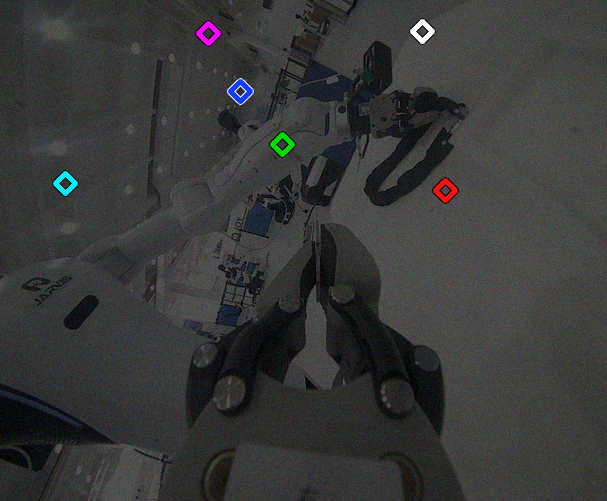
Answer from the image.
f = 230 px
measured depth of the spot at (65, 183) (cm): 306.5
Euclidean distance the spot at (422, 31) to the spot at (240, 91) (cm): 677.4
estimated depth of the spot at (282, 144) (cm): 44.6
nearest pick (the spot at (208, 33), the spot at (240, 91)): spot at (208, 33)
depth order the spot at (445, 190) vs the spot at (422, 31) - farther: spot at (422, 31)
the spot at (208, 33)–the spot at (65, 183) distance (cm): 444.4
